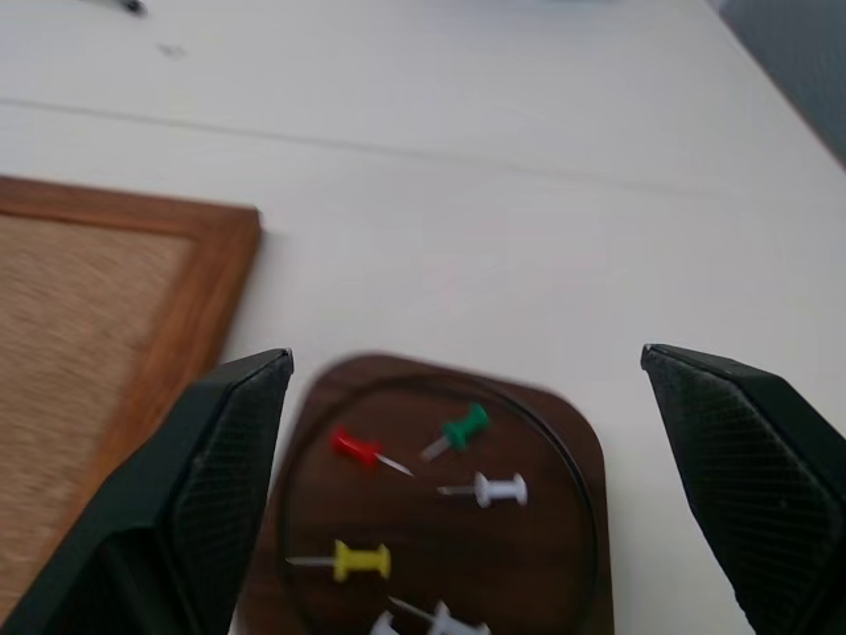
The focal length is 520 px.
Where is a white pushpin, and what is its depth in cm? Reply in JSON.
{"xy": [489, 490], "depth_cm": 14.7}
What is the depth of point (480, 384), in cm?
16.7
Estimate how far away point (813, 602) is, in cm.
6.0
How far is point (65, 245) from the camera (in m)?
0.18
